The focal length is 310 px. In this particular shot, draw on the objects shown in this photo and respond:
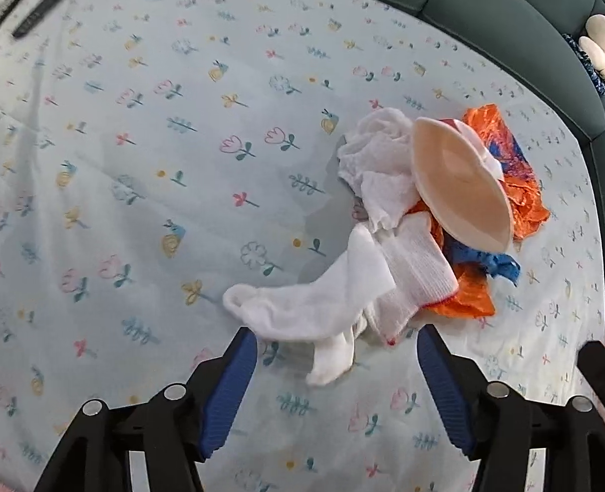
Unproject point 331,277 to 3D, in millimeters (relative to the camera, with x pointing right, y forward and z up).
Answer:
(15, 161, -16)

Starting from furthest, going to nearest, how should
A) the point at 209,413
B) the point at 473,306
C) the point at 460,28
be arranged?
the point at 460,28 > the point at 473,306 > the point at 209,413

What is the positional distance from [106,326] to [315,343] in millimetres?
121

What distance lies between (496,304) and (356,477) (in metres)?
0.167

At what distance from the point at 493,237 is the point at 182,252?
178 mm

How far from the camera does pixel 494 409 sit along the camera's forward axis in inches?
2.43

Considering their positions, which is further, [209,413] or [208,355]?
[208,355]

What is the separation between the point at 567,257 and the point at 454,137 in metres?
0.244

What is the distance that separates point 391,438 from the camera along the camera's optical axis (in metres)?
0.164

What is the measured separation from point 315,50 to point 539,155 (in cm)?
28.1

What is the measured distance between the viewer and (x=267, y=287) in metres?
0.175

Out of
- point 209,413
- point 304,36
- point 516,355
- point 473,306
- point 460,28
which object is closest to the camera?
point 209,413

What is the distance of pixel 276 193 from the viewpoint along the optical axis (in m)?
0.192

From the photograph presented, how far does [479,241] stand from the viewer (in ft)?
0.515

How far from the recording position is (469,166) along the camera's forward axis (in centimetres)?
14.1

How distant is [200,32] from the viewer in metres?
0.214

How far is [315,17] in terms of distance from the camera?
24.9cm

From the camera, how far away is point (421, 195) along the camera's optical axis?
0.163 meters

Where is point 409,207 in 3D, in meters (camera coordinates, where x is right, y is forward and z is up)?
(0.062, 0.172, 0.023)

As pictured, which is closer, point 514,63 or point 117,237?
point 117,237

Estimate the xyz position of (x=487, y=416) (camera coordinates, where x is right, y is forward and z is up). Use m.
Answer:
(0.048, 0.062, -0.046)

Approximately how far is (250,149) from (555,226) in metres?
0.312

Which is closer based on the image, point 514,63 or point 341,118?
point 341,118
